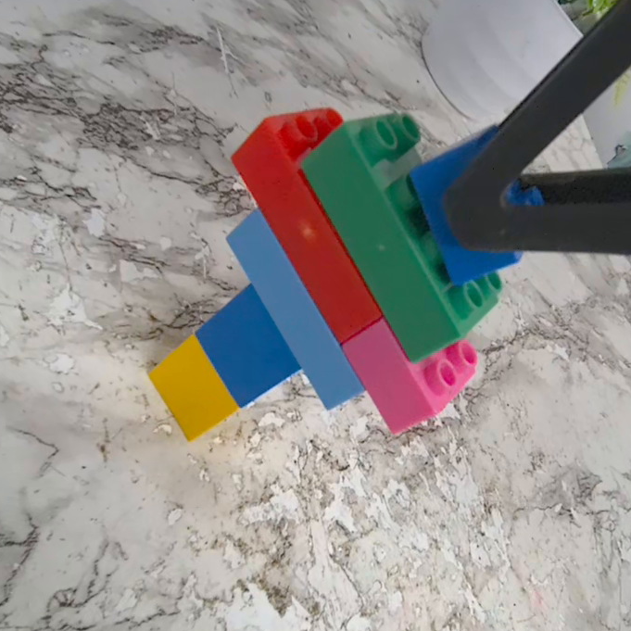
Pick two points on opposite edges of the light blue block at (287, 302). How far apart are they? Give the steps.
Physical span ≈ 5.7 cm
Edges: (241, 223), (346, 401)
Apparent span = √((346 − 241)² + (401 − 223)²) = 207 px
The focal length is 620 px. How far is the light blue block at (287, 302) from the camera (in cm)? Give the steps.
Depth = focal length × physical span ÷ apparent span = 620 × 5.7 ÷ 207 = 17.1 cm
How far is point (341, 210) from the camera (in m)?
0.160
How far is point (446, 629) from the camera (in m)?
0.316
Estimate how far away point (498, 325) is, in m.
0.459
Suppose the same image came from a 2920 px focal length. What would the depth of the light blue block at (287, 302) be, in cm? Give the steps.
Depth = focal length × physical span ÷ apparent span = 2920 × 5.7 ÷ 207 = 80.4 cm
